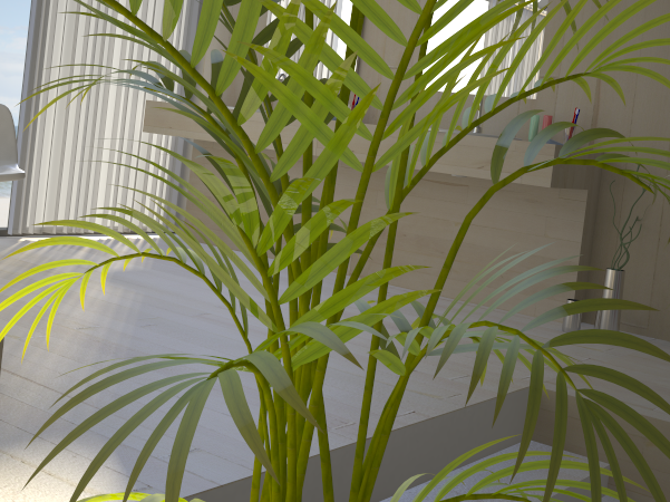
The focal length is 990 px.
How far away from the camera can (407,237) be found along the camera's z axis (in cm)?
485

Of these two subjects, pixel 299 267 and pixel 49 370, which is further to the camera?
pixel 49 370

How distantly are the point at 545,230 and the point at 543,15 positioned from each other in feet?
3.33

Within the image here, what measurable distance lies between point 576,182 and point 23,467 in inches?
112

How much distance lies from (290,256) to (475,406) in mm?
2099

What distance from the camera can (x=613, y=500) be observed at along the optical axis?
2.99 m

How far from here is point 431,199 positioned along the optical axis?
4763 mm

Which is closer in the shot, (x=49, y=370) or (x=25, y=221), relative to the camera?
(x=49, y=370)

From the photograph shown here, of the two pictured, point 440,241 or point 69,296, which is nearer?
point 69,296

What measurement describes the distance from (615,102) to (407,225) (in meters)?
1.16

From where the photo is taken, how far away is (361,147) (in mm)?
4516

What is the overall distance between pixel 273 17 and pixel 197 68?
0.58 meters

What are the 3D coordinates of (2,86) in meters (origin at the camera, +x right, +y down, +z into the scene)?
(-5.05, -2.50, 14.87)

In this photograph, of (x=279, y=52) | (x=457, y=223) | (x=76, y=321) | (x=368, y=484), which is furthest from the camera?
(x=457, y=223)

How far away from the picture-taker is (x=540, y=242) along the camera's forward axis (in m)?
4.44

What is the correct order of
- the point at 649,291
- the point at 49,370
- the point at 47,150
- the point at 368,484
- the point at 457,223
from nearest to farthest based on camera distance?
the point at 368,484
the point at 49,370
the point at 649,291
the point at 457,223
the point at 47,150

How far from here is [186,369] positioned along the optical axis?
285 cm

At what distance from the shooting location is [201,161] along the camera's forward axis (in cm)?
566

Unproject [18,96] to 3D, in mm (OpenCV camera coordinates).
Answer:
(-4858, -2369, 15026)

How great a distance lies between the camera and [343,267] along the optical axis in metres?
0.93

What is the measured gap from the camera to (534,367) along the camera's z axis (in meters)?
0.81

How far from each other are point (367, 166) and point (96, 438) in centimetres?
148

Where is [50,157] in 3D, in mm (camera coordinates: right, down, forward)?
(-1465, -481, 5072)
